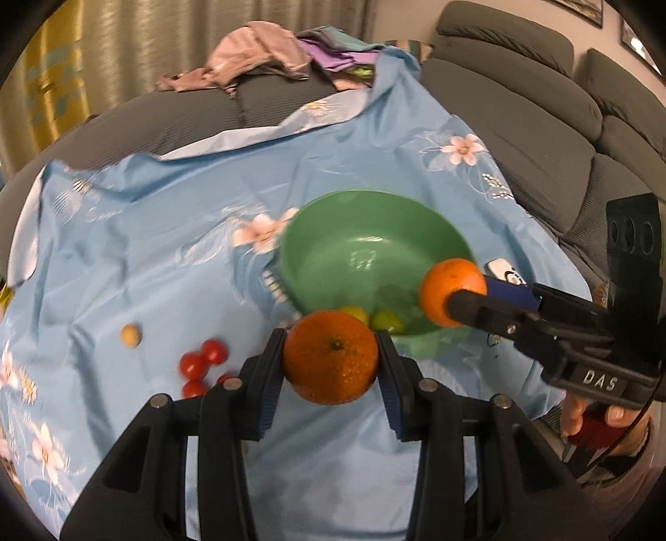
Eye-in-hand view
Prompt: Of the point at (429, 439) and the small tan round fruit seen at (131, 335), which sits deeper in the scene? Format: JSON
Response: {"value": "small tan round fruit seen at (131, 335)"}

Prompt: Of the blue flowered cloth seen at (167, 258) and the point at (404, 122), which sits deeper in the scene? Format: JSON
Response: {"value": "point at (404, 122)"}

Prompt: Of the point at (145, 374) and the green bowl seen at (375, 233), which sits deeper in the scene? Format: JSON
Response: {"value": "green bowl seen at (375, 233)"}

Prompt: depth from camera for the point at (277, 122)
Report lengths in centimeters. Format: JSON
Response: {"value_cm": 53.4}

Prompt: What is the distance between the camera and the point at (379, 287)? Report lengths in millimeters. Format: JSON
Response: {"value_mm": 308}

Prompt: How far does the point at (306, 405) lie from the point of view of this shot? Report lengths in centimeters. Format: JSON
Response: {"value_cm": 21.0}

